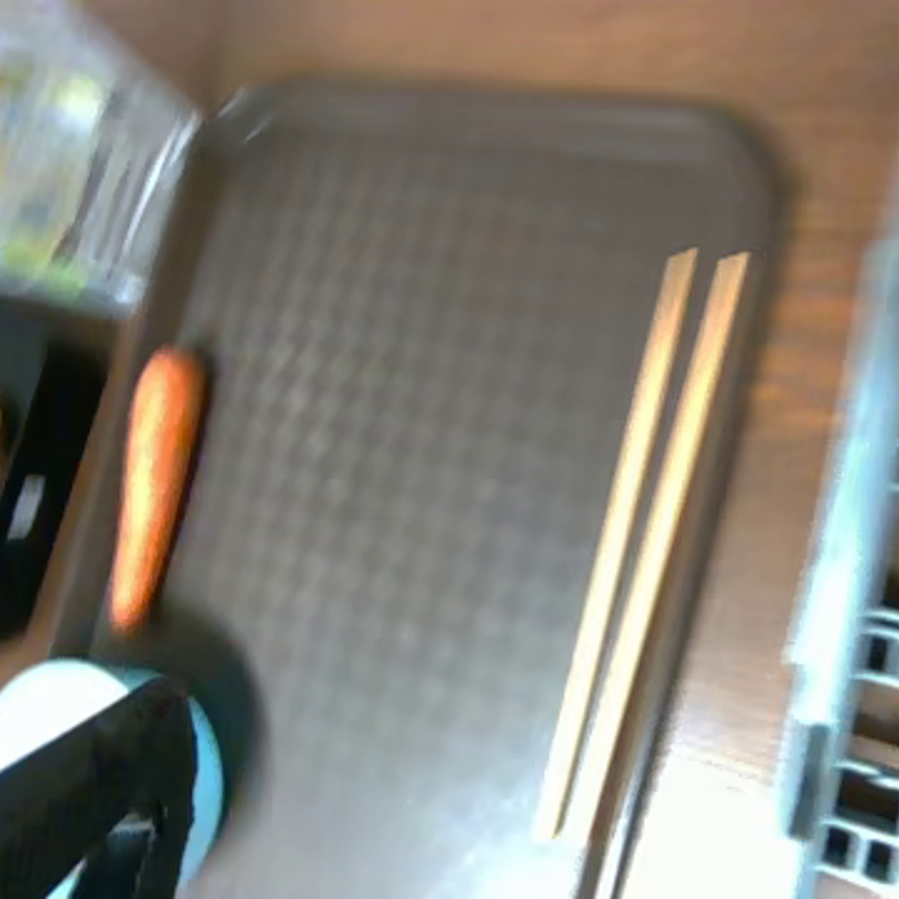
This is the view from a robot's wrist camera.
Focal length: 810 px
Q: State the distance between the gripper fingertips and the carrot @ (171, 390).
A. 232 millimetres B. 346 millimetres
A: B. 346 millimetres
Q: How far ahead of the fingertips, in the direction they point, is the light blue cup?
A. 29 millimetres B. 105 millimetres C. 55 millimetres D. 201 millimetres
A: D. 201 millimetres
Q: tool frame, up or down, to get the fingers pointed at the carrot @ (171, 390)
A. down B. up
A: A. down
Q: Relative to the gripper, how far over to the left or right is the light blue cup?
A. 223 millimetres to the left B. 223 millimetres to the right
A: A. 223 millimetres to the left
